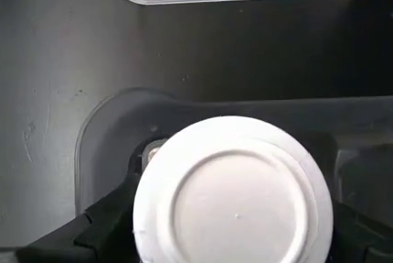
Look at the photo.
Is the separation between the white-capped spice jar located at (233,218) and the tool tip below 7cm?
Yes.
